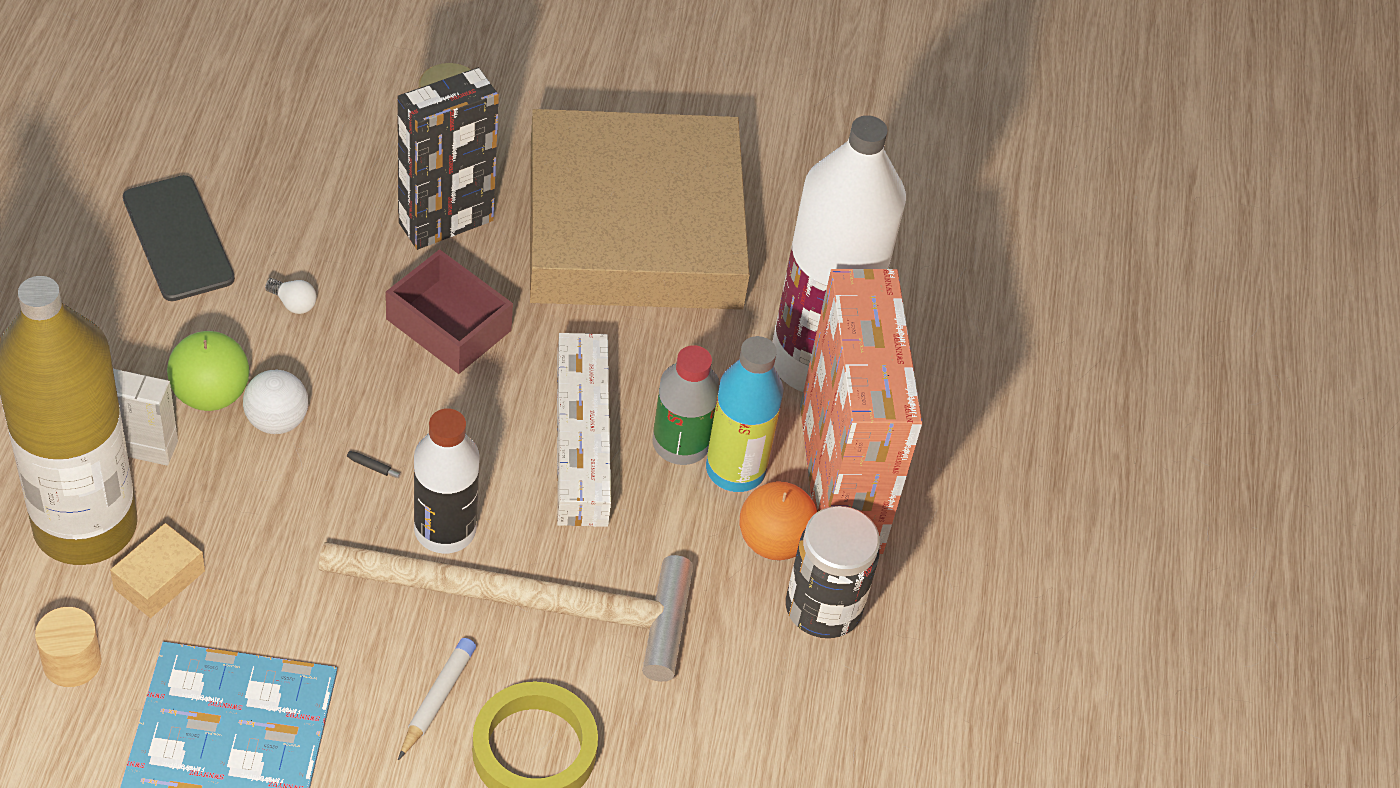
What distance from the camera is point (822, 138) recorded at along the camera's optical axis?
234.2cm

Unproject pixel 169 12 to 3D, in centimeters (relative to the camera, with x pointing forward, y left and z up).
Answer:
(235.6, 53.8, 38.7)

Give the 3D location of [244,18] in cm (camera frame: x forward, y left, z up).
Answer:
(236.2, 46.3, 38.2)

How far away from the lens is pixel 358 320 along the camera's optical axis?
214.5 cm

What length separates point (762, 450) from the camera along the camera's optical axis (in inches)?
79.89

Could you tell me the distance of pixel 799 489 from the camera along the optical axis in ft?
6.598

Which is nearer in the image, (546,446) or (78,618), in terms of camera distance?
(78,618)

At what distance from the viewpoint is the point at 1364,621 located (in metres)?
2.055

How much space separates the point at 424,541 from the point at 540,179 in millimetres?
397

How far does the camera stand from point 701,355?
6.581ft

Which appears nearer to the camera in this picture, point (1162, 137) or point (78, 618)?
point (78, 618)

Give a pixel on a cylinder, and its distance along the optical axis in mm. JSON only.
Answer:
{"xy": [68, 646], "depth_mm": 1858}

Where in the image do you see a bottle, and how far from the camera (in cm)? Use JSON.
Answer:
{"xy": [836, 236], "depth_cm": 197.1}

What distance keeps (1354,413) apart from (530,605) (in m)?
0.812

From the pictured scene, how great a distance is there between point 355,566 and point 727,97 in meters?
0.680

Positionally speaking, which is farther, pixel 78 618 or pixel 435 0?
pixel 435 0

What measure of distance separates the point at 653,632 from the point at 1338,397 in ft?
2.366

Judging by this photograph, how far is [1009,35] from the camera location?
8.066 feet

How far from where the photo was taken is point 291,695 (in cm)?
189.5
